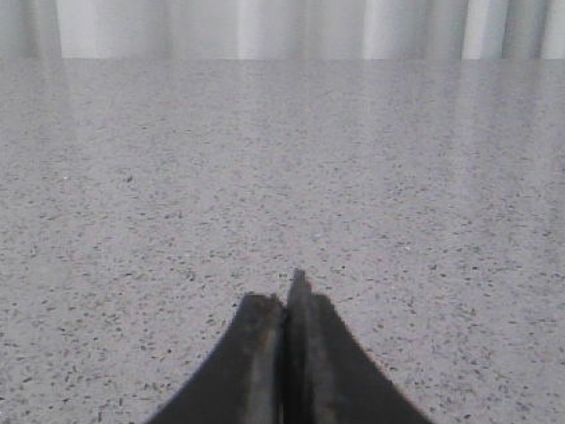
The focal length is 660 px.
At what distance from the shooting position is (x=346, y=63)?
68.2 centimetres

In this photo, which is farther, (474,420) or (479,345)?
(479,345)

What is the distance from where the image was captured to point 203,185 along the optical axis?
1.264 ft

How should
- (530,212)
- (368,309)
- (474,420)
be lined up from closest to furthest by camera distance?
(474,420)
(368,309)
(530,212)

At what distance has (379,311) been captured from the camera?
0.27 metres

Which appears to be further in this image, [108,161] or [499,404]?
[108,161]

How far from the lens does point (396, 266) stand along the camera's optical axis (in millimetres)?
303

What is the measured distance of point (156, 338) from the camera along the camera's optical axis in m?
0.25

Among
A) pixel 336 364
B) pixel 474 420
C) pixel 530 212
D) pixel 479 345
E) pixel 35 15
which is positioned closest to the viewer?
pixel 336 364

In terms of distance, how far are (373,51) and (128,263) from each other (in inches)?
18.37

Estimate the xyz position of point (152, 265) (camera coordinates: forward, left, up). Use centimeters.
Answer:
(30.3, 6.0, -2.4)

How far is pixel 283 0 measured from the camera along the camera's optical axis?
26.65 inches

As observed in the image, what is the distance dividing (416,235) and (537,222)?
0.223 ft

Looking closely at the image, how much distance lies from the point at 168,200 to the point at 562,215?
0.21 meters

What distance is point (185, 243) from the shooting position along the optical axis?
32.2 centimetres

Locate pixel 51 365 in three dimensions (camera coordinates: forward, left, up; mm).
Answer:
(240, 83, -55)

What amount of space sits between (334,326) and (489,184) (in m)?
0.31

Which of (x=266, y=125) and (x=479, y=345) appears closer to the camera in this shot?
(x=479, y=345)

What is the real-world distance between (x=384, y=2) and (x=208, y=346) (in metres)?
0.52

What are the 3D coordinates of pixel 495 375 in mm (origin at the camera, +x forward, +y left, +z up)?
(237, -76, -58)

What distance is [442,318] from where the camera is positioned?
266mm

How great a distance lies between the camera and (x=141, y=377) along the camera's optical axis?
0.23 metres

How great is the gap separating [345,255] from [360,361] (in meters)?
0.22
